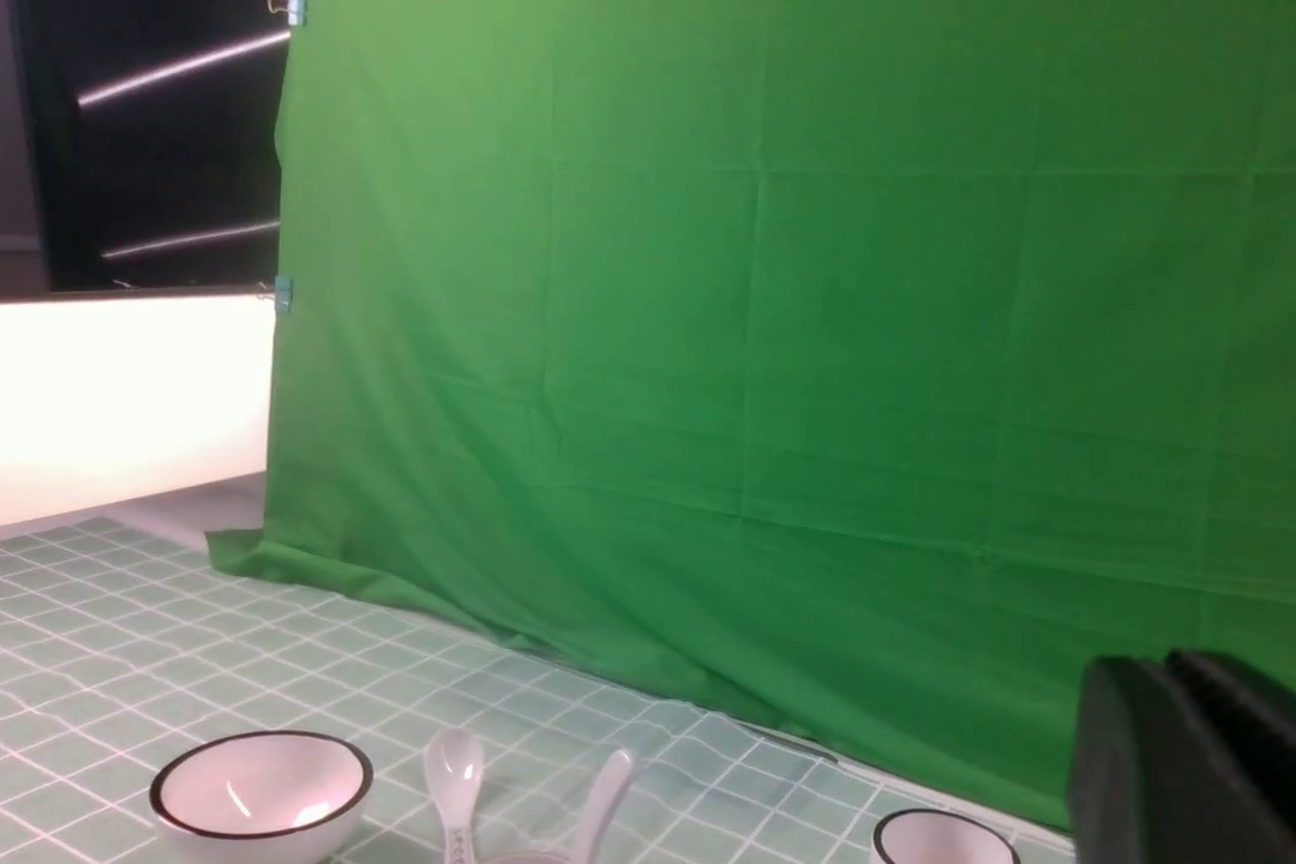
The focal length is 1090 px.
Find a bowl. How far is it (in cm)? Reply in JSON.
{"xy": [259, 793], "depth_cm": 63.5}
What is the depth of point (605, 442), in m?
0.879
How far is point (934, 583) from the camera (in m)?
0.777
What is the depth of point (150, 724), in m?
0.746
